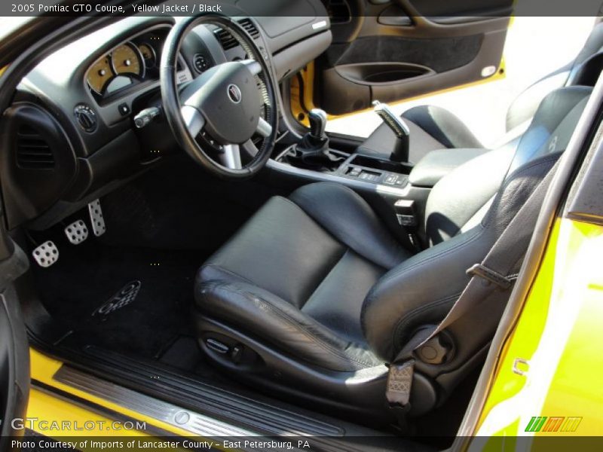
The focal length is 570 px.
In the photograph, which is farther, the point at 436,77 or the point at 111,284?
the point at 436,77

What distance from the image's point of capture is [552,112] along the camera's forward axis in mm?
1144

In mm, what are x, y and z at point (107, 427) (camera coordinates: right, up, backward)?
(-450, -467, -1325)

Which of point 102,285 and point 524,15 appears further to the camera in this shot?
point 524,15

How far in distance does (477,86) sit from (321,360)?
2201 millimetres

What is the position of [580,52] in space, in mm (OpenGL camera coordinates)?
(890, 554, -1823)

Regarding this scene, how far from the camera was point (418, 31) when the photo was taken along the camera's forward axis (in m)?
2.77

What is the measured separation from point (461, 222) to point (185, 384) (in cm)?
79

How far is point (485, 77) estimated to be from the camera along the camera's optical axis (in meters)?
2.96

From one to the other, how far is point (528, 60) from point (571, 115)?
282 centimetres

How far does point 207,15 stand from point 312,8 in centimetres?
110

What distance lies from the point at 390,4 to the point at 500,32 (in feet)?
1.92

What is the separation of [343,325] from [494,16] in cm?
205

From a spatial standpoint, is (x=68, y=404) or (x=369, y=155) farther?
(x=369, y=155)

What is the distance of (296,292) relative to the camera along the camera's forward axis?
1.53 metres

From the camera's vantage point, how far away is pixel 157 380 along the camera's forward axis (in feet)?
4.75

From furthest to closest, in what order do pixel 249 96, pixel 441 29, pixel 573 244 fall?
pixel 441 29, pixel 249 96, pixel 573 244

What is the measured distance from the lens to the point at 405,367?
114cm

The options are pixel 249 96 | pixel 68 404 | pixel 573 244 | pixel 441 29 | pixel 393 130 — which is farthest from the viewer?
pixel 441 29

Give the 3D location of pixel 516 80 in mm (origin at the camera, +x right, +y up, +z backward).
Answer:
(1288, 873, -3422)

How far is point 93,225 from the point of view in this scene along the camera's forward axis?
1975 millimetres

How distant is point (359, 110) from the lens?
2938 mm

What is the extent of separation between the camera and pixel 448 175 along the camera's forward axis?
4.88 feet
